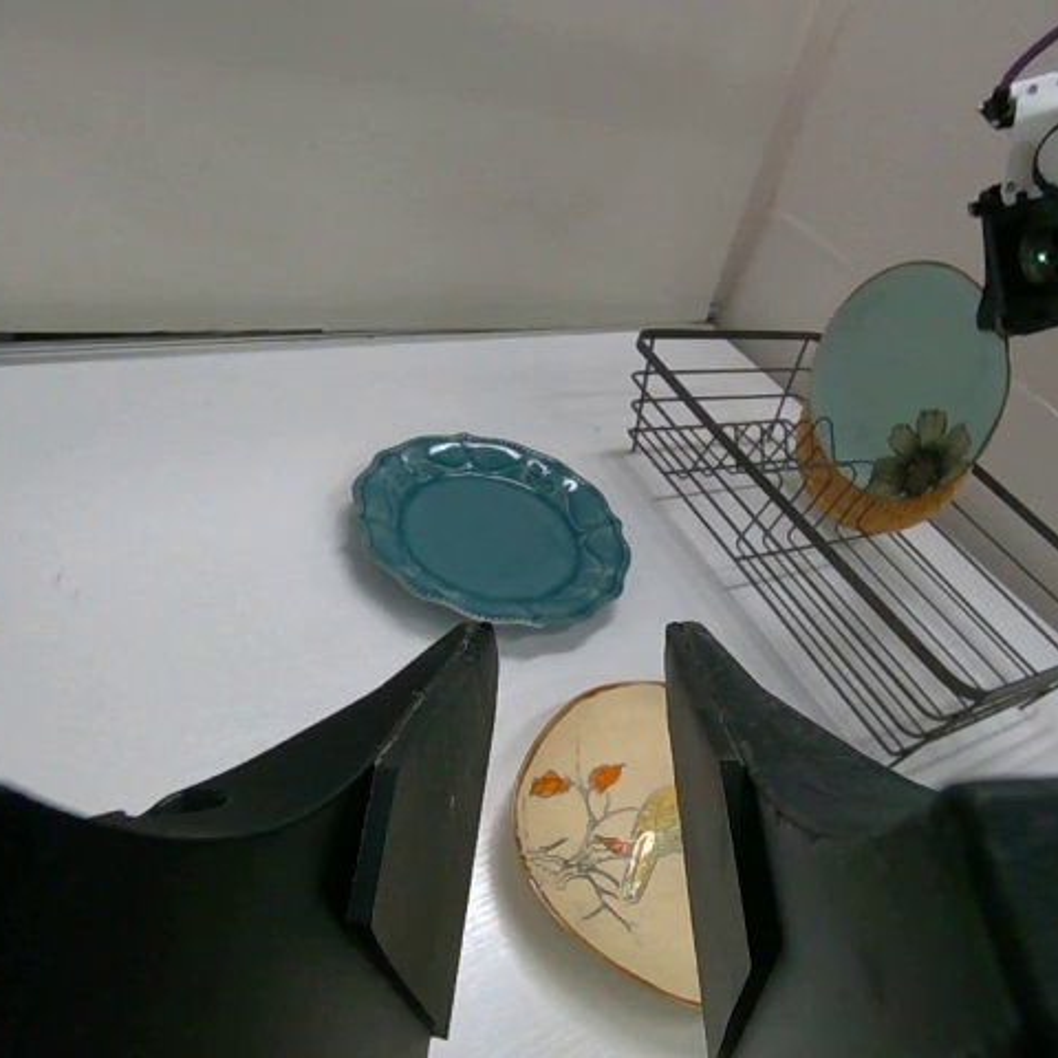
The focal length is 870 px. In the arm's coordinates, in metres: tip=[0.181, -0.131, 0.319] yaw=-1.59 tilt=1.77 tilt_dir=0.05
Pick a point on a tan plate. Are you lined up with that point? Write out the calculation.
Tan plate: at (596, 794)
Spot straight below the gripper: below the image
Offset right in the image: about 0.097 m
Offset up in the image: about 0.189 m
Image right, in the arm's axes = (cos(yaw), sin(yaw)) = (cos(-1.59), sin(-1.59)) = (-0.019, -1.000)
Image up, in the arm's axes = (-sin(yaw), cos(yaw)) = (1.000, -0.019)
Move = offset right * image right + offset up * image up = 0.097 * (-0.019, -1.000) + 0.189 * (1.000, -0.019) = (0.187, -0.101) m
Target = tip + move = (0.181, -0.131) + (0.187, -0.101) = (0.368, -0.232) m
Length of the move = sqrt(0.187^2 + (-0.101)^2) = 0.213 m
Lined up (within 0.02 m)? 0.213 >= 0.02, so no
